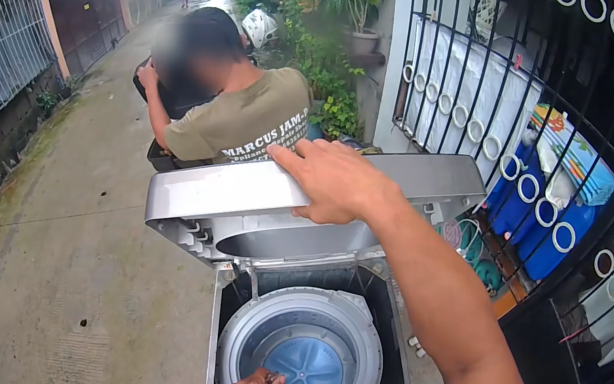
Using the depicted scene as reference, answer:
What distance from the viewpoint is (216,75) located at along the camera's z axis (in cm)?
67.5

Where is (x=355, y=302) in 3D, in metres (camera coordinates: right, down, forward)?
(0.152, 0.323, 0.825)

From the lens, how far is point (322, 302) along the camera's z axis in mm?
828

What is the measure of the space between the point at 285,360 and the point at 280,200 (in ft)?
3.168

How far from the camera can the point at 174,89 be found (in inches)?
42.14

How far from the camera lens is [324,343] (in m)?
1.110

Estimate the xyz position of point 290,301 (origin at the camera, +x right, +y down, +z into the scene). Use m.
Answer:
(-0.042, 0.323, 0.835)

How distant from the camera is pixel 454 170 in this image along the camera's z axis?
2.982ft

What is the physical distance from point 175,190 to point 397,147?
1.601 meters

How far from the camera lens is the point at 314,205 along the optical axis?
0.338 meters

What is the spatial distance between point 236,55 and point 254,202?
0.443 meters

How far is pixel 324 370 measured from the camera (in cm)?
105.5

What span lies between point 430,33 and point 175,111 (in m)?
1.203

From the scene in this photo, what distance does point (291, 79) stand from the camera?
0.763m

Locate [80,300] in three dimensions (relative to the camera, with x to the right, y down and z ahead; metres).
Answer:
(-1.421, 0.707, 1.384)

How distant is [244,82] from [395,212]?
54.5 centimetres

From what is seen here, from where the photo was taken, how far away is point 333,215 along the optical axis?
327 mm
